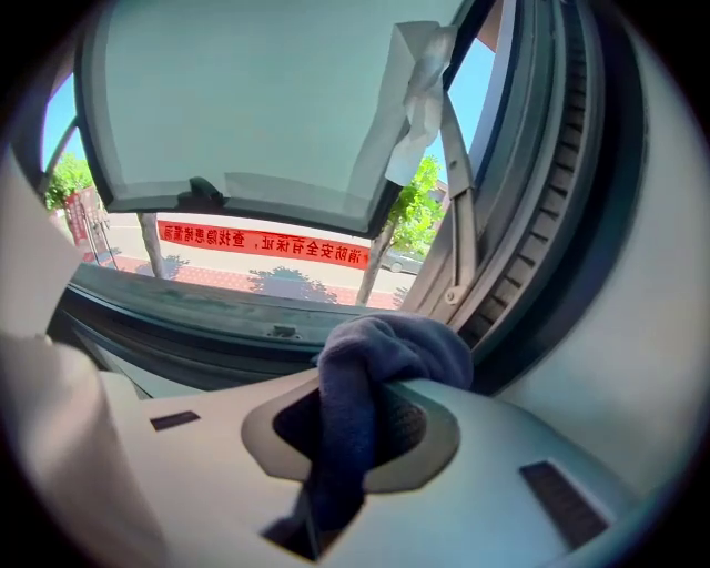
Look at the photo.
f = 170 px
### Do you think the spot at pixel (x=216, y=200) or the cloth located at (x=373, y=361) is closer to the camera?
the cloth located at (x=373, y=361)

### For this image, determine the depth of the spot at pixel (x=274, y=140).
22.2 centimetres

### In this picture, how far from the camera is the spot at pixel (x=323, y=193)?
31.3 centimetres

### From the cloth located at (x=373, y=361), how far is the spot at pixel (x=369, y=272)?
428.0 centimetres

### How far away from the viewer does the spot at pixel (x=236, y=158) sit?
23.2 centimetres

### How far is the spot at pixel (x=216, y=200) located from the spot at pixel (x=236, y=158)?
10.0 centimetres

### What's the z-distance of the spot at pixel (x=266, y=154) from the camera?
24.0 centimetres

